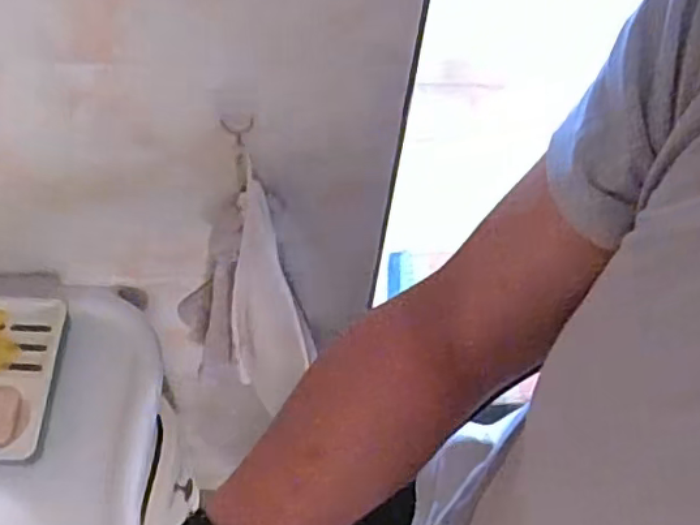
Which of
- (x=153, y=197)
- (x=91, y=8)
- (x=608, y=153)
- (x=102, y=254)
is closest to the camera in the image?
(x=608, y=153)

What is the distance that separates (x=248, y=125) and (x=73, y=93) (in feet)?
0.45

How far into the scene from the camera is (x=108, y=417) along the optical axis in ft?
2.55

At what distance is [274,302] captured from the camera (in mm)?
707

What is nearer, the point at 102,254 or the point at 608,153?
the point at 608,153

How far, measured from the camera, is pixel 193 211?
0.70 m

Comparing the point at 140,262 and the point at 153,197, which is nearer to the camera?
the point at 153,197

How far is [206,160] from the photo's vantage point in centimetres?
63.8

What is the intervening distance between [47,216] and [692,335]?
2.021 ft

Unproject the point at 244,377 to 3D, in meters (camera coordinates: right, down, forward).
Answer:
(-0.120, 0.130, 0.805)

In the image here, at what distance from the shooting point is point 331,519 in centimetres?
44.3

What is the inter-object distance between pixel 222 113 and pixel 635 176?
1.235 ft

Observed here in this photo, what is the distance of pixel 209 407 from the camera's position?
1138mm

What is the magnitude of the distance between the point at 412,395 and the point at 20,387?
0.46 metres

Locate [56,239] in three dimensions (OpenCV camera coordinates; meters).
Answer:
(-0.301, -0.023, 0.732)

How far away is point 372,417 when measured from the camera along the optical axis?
423mm

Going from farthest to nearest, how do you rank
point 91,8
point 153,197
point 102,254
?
point 102,254 → point 153,197 → point 91,8

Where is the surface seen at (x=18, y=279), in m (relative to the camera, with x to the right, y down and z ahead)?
(-0.366, 0.020, 0.782)

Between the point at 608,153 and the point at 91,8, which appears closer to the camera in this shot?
the point at 608,153

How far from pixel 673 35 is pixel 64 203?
0.57 meters

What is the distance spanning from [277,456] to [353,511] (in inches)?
2.77

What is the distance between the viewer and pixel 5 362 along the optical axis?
0.74 meters

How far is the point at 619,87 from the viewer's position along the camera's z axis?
0.29 m
